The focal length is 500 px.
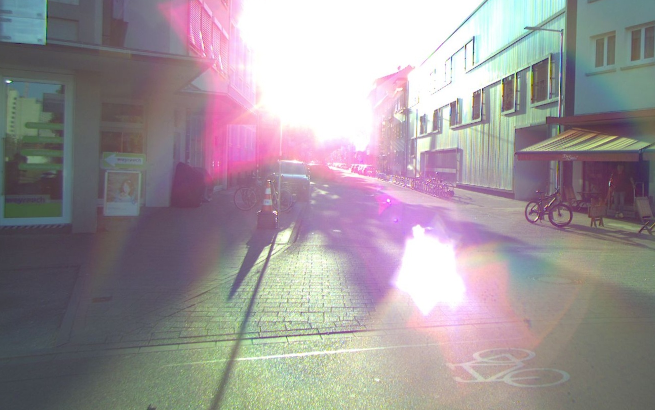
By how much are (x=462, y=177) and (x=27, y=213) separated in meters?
29.8

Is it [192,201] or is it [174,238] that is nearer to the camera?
[174,238]

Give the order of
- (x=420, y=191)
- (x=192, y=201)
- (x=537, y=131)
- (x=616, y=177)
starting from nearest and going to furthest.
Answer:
(x=192, y=201) → (x=616, y=177) → (x=537, y=131) → (x=420, y=191)

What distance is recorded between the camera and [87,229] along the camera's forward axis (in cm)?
1008

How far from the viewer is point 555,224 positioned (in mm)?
14623

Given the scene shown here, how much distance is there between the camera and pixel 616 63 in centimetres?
1800

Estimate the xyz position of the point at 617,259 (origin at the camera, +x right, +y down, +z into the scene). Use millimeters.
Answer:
(5172, 937, 8711)

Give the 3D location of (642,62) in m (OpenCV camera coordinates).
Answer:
(11.19, -4.85, 16.82)

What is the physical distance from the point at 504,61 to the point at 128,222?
75.6 feet

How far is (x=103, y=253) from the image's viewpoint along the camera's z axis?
8246mm

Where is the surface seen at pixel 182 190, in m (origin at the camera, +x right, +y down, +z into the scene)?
(-4.18, -0.43, 14.94)

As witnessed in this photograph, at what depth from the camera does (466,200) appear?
79.3 ft

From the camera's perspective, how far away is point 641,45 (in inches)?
680

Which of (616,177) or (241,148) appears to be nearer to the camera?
(616,177)

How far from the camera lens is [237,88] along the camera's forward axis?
2641cm

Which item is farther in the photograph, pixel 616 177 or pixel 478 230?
pixel 616 177

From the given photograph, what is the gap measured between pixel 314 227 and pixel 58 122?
5925 mm

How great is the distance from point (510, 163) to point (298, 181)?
1240 centimetres

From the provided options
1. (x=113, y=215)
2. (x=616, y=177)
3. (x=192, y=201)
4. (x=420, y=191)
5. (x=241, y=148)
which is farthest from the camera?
(x=420, y=191)

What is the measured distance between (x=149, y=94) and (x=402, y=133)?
4939 cm

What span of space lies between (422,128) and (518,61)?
2610cm

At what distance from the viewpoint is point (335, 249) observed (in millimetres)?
9303

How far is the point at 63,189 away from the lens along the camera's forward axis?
981 cm
